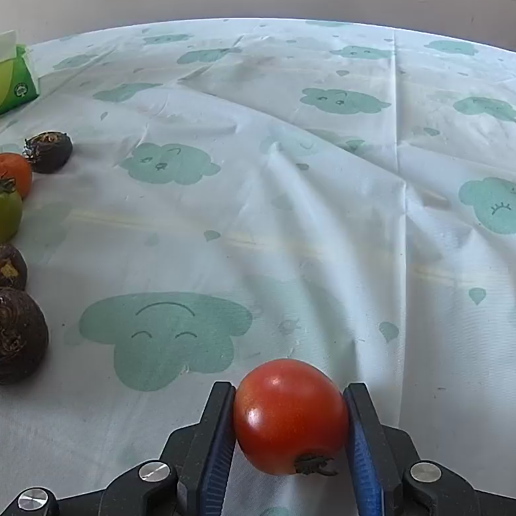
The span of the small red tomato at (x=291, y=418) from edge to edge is 3.0cm.
